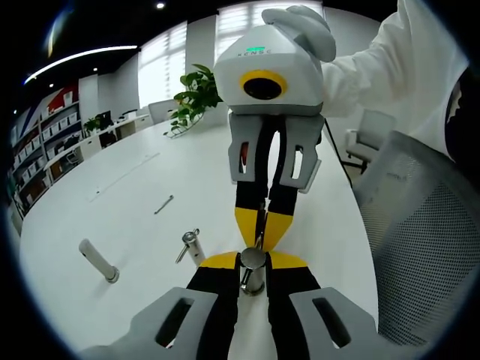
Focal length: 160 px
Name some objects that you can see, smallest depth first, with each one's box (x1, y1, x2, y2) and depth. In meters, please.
green potted plant: [164, 64, 222, 138]; 0.664 m
gray office chair: [148, 100, 178, 124]; 1.297 m
gray office chair: [345, 110, 396, 173]; 1.657 m

